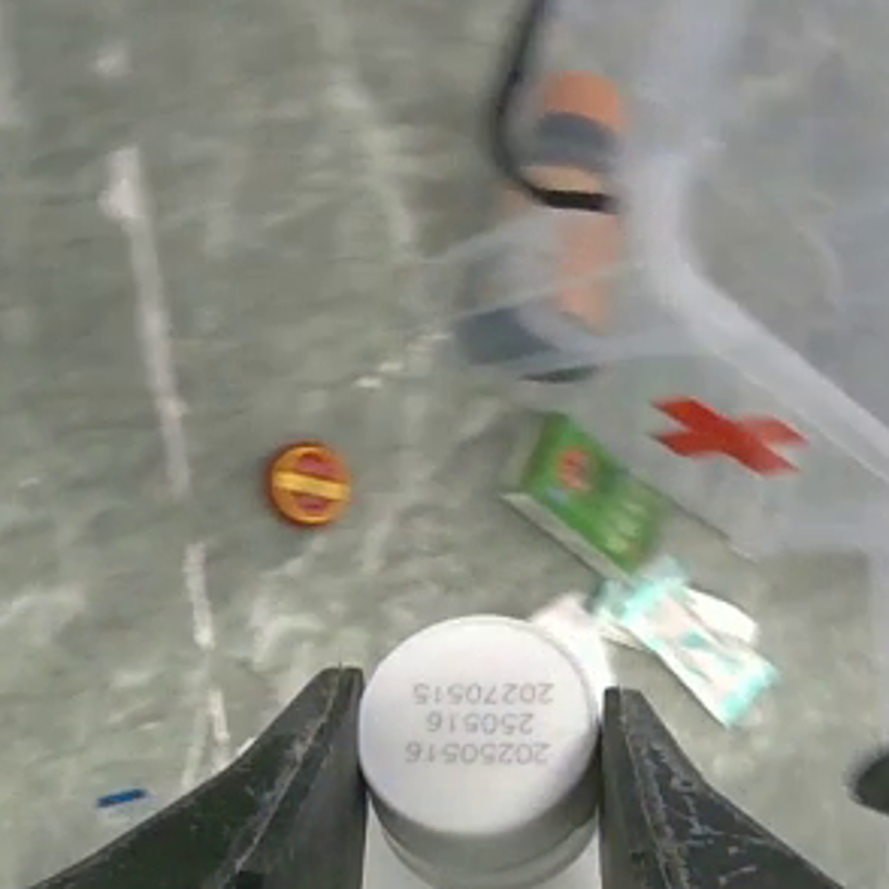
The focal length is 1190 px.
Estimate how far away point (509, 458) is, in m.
0.42
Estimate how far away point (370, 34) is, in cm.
38.6
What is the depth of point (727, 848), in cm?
9.6
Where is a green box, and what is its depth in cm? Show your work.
Pixel: (576, 491)
Endpoints: (556, 540), (618, 461)
Size in pixels = sqrt((618 - 556)^2 + (540 - 461)^2) = 100 px
Physical size ≈ 3.6 cm
Distance = focal length * physical size / size in pixels = 1190 * 3.6 / 100 = 42.8 cm
